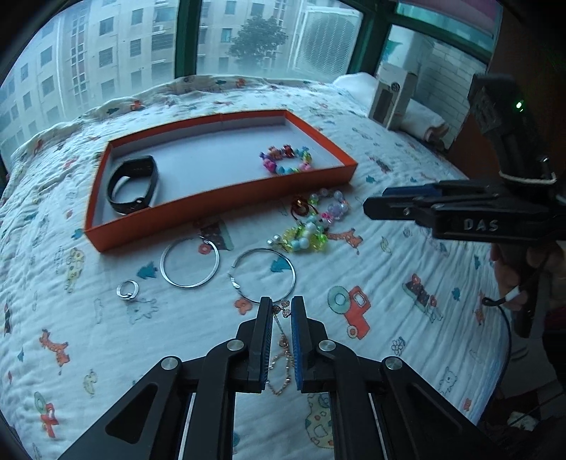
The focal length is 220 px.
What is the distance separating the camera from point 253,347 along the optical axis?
0.08 metres

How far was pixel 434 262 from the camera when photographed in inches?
7.96

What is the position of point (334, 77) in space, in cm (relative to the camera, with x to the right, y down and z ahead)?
(18.7, -62.5, 61.1)

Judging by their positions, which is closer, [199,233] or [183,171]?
[199,233]

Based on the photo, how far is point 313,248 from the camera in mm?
189

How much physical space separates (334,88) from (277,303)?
69.6 centimetres

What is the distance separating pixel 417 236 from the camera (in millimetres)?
224

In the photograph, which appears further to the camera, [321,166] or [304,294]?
[321,166]

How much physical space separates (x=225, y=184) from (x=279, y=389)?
19.9cm

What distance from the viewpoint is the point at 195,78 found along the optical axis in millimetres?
370

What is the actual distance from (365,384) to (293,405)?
0.07 metres

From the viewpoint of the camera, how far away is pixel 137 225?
154 mm

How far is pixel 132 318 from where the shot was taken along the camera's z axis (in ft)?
0.41

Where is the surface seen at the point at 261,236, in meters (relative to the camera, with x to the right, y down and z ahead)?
(-0.019, -0.008, 0.188)

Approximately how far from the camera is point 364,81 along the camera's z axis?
53.5cm

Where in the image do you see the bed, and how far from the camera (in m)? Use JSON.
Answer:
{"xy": [176, 336], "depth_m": 0.126}

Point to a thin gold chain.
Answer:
(281,354)

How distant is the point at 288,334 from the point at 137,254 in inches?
5.52

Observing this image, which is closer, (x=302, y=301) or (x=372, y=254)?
(x=302, y=301)
